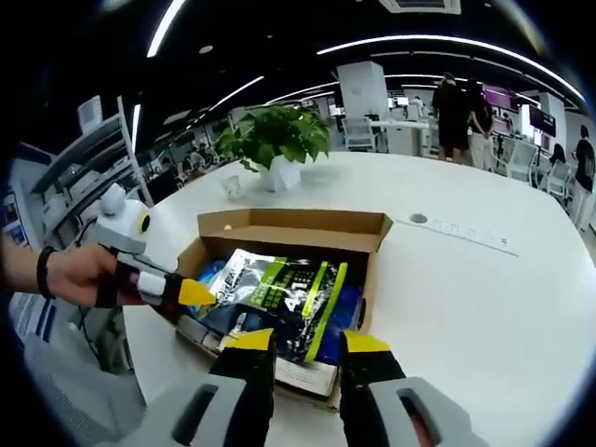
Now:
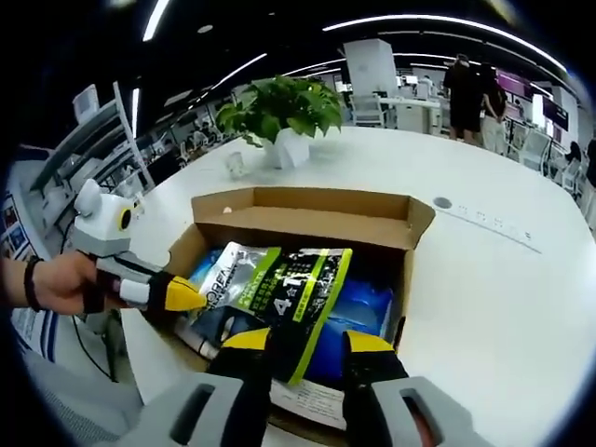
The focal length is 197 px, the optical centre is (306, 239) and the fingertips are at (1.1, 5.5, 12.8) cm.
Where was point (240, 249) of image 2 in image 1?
[248, 255]
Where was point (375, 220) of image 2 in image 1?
[354, 234]
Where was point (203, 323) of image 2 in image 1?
[213, 318]
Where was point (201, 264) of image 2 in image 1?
[204, 273]
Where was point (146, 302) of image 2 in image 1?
[161, 294]
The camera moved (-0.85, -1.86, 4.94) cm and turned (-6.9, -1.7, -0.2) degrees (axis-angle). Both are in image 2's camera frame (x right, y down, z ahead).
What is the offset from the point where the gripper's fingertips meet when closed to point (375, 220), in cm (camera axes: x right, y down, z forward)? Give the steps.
In image 1: (354, 234)
Lens distortion: too large to triangulate
Depth by eye ~ 27.3 cm
Right of the camera ~ 10.0 cm
Down from the camera ~ -2.8 cm
Offset = (right, down, depth) - fingertips = (10.0, -2.8, 27.3) - (1.1, 5.5, 12.8) = (8.9, -8.3, 14.5) cm
Would the fingertips close on that exact spot? no
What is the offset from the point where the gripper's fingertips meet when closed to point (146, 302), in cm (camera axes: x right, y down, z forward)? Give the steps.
In image 1: (161, 294)
Lens distortion: too large to triangulate
Depth by eye ~ 13.6 cm
Right of the camera ~ -15.4 cm
Down from the camera ~ 6.0 cm
Offset = (right, down, depth) - fingertips = (-15.4, 6.0, 13.6) - (1.1, 5.5, 12.8) = (-16.5, 0.5, 0.8) cm
Would the fingertips close on that exact spot? no
